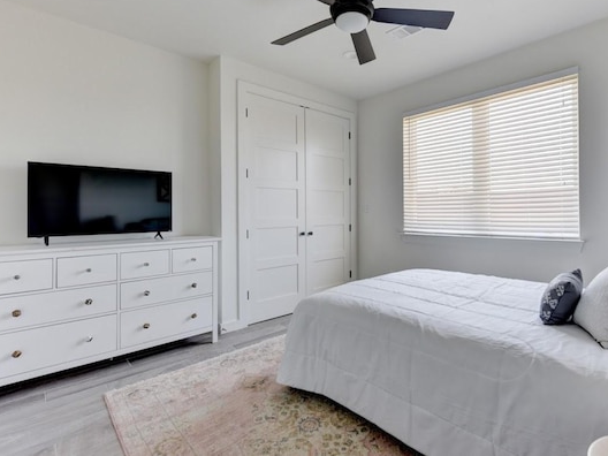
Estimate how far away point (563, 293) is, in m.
1.590
